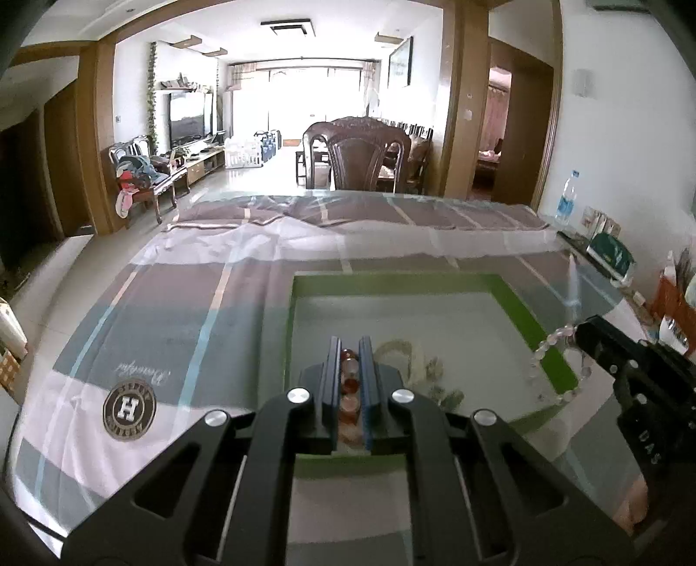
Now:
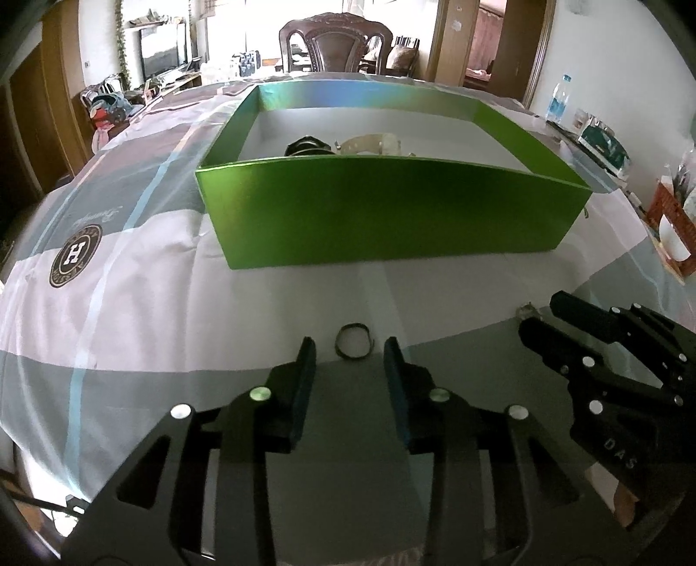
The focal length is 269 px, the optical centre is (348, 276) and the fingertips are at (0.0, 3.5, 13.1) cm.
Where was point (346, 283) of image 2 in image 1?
[382, 490]
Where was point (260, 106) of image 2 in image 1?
[297, 293]
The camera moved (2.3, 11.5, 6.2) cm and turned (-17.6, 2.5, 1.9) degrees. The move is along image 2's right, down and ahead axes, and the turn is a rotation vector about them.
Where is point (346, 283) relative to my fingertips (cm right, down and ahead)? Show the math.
Same point in image 1: (382, 490)
Lens distortion: too large to triangulate
Depth by eye ≈ 16.2 cm
Right of the camera = (x − centre x) × depth / focal length = (346 − 348) × 16.2 / 269 = -0.1 cm
Down from the camera = (y − centre y) × depth / focal length = (283 − 276) × 16.2 / 269 = 0.4 cm
From the fingertips = (right, down, depth) − fingertips = (-0.1, 0.4, 16.2) − (0.0, 3.5, 13.1) = (-0.1, -3.1, 3.1) cm
Between the fingers? no
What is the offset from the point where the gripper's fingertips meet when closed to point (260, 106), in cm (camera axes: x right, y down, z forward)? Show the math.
Same point in image 1: (297, 293)
Lens distortion: too large to triangulate
Depth by eye ≈ 24.2 cm
Right of the camera ≈ -9.8 cm
Down from the camera ≈ -18.8 cm
From the fingertips = (right, down, depth) − fingertips = (-9.8, -18.8, 24.2) − (0.0, 3.5, 13.1) = (-9.8, -22.3, 11.1) cm
Between the fingers? no
